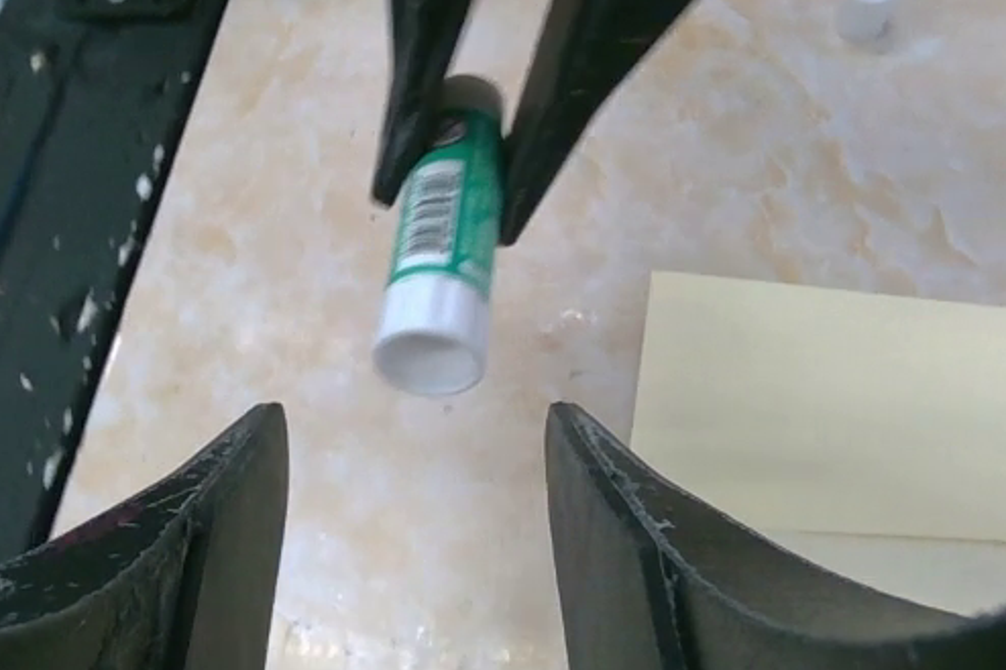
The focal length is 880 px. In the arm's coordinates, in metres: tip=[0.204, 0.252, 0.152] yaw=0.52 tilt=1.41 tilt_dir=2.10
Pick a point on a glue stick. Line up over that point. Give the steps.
Glue stick: pixel (430, 345)
Going straight down, the gripper lands at: (464, 611)
Error right in the picture ≈ 0.004 m
Error up in the picture ≈ 0.011 m
Picture right, in the arm's axes = (cos(yaw), sin(yaw)) = (cos(0.52), sin(0.52)) = (0.868, 0.497)
Picture up, in the arm's axes = (-sin(yaw), cos(yaw)) = (-0.497, 0.868)
Move = error right × picture right + error up × picture up = 0.004 × (0.868, 0.497) + 0.011 × (-0.497, 0.868) = (-0.002, 0.012) m
Goal = tip + move = (0.204, 0.252) + (-0.002, 0.012) = (0.202, 0.264) m
Length of the move = √((-0.002)² + 0.012²) = 0.012 m
Lined up before the move (within 0.02 m)? 0.012 < 0.02, so yes
